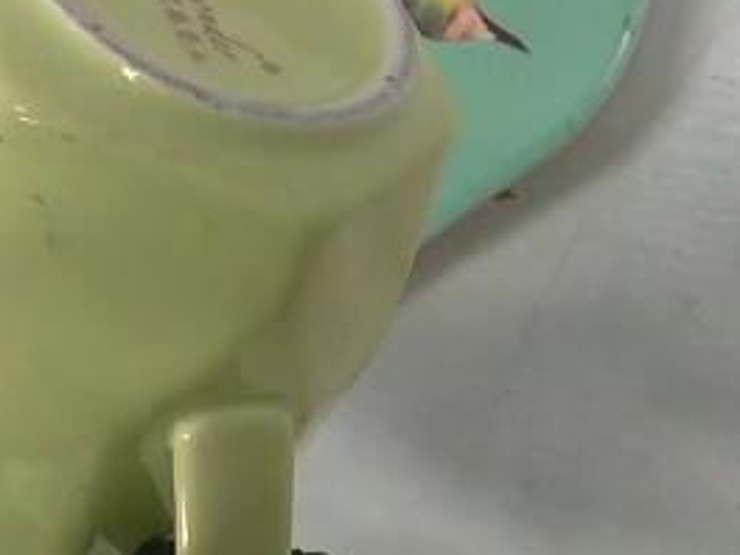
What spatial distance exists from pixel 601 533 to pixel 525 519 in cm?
2.2

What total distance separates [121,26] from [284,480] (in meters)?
0.050

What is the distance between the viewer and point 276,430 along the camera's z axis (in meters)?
0.119

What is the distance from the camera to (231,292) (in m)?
0.111

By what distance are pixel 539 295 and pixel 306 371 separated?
17.0 cm

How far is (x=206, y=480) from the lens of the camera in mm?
117

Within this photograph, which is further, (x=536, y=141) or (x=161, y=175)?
(x=536, y=141)

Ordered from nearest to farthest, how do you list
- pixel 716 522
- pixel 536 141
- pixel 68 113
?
pixel 68 113
pixel 716 522
pixel 536 141

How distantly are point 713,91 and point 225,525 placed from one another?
0.587 feet

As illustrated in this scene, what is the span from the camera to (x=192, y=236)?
0.354 feet

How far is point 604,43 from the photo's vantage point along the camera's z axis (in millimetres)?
271

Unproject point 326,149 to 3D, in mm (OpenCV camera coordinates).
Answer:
(-5, -12, 112)

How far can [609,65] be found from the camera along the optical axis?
0.262 metres

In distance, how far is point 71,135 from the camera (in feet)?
0.339

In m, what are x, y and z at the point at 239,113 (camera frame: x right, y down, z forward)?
(-0.013, -0.015, 0.108)

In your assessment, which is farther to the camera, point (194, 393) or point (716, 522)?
point (716, 522)

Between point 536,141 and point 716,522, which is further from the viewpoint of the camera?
point 536,141

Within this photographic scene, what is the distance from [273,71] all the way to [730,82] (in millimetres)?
164

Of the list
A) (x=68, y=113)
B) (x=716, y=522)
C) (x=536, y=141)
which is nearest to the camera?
(x=68, y=113)

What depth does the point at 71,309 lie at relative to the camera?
11.0 cm

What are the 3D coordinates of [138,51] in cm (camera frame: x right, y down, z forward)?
(-2.2, -2.1, 10.7)

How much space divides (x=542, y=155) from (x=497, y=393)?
62mm

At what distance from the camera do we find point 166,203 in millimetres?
106
